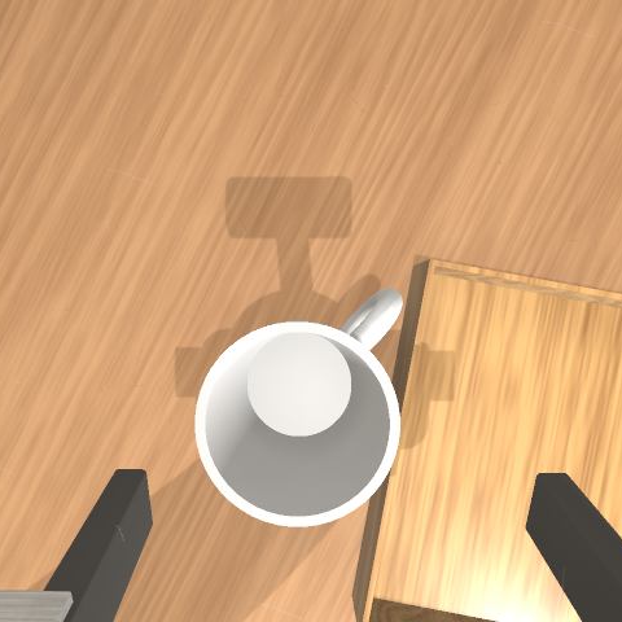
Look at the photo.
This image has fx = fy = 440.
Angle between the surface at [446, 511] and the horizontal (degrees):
0°
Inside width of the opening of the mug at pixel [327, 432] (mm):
66 mm
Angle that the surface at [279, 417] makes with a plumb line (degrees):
90°
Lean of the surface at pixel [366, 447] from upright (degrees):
1°
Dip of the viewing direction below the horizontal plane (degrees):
89°
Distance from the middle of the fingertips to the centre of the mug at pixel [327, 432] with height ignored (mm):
13 mm
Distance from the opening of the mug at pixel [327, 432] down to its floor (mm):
85 mm
